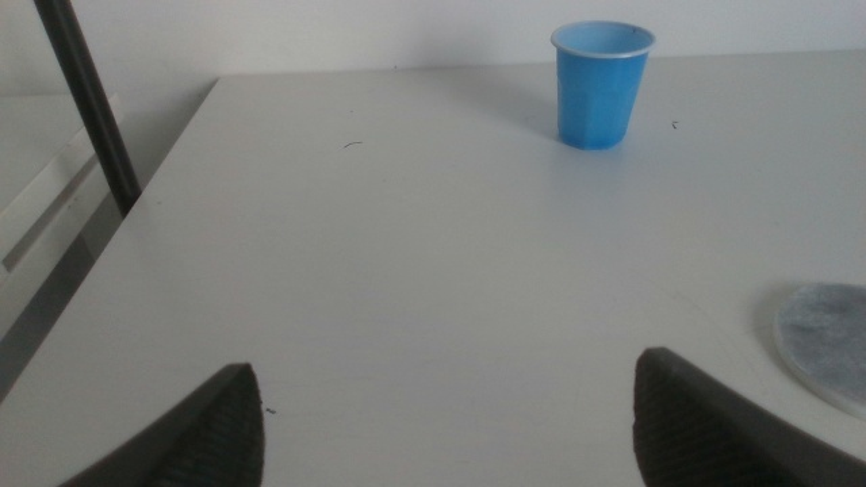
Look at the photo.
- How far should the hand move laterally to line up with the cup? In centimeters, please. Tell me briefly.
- Estimate: 11.0cm right.
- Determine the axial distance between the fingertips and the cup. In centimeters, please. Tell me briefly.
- Around 35.0cm forward.
